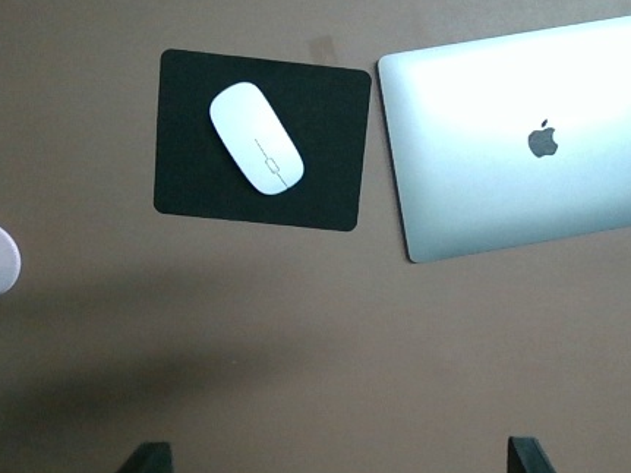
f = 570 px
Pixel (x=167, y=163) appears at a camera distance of 58.6 cm.
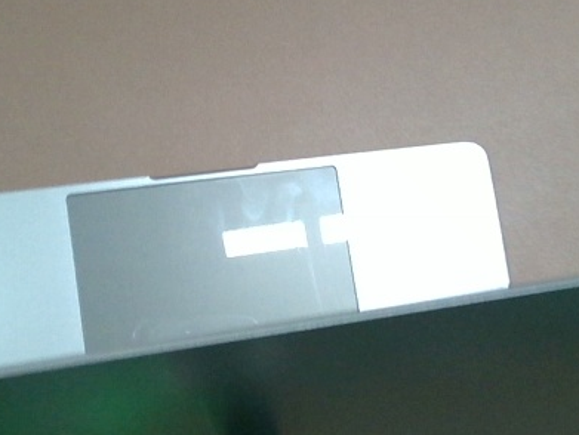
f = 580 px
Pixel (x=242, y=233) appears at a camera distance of 28.8 cm.
